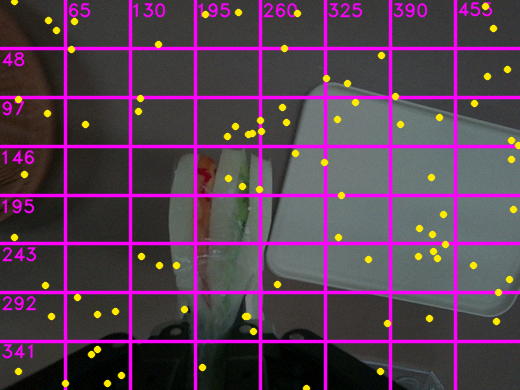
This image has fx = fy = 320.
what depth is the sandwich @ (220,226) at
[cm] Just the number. 13.5
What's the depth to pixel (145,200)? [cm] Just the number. 42.0
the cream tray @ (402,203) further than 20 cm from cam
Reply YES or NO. YES
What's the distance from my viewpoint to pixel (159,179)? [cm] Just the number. 41.3
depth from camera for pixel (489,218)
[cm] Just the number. 43.3
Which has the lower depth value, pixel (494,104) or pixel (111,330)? pixel (494,104)
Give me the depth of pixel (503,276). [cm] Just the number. 45.6
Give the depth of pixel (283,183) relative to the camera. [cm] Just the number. 41.6
